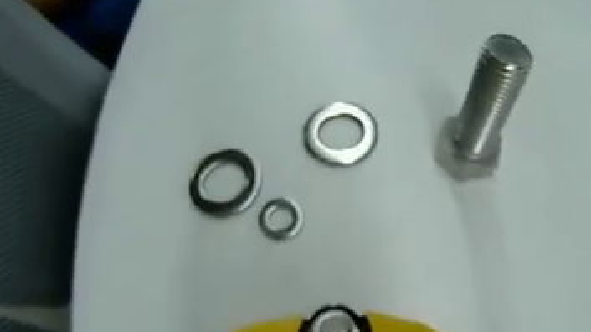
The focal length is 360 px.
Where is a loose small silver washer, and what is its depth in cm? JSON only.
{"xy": [280, 217], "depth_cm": 15.4}
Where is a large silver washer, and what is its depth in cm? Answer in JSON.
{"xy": [342, 131], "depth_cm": 17.5}
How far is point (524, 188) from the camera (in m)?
0.15
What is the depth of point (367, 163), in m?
0.16
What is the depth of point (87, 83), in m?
0.21
